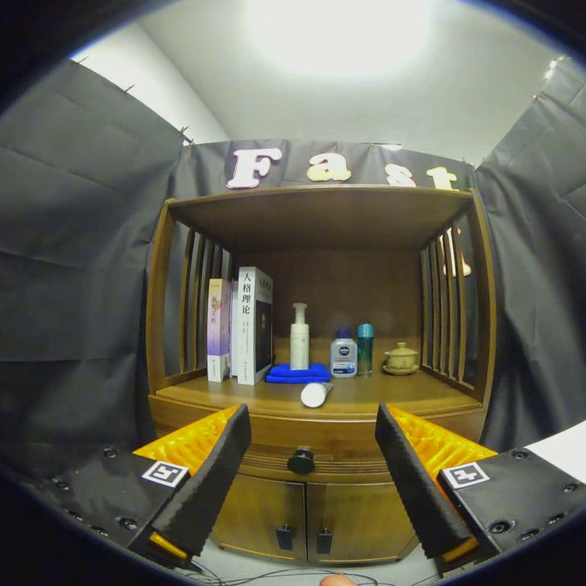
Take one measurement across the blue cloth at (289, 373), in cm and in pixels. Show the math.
Real size ~ 13.1 cm
Opposite edges: (267, 374), (329, 373)
Apparent size = sqrt((329 - 267)**2 + (374 - 373)**2) = 62 px
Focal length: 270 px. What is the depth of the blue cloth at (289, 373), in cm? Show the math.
Depth = focal length * real size / apparent size = 270 * 13.1 / 62 = 57.0 cm
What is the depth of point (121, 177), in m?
0.825
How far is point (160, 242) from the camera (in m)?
0.413
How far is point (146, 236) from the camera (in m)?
0.956
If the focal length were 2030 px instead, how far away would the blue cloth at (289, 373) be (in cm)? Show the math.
Depth = focal length * real size / apparent size = 2030 * 13.1 / 62 = 428.9 cm
